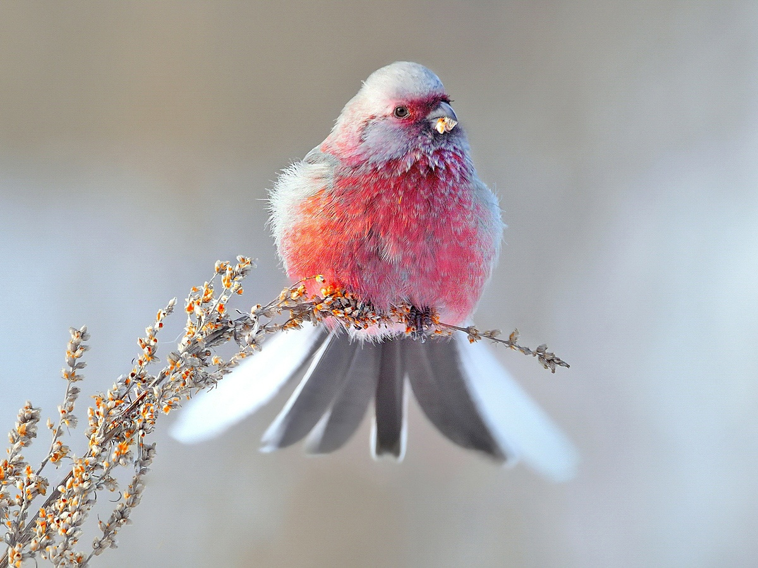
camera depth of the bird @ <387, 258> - 23.9 cm
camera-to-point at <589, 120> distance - 28.8 cm
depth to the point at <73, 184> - 28.5 cm
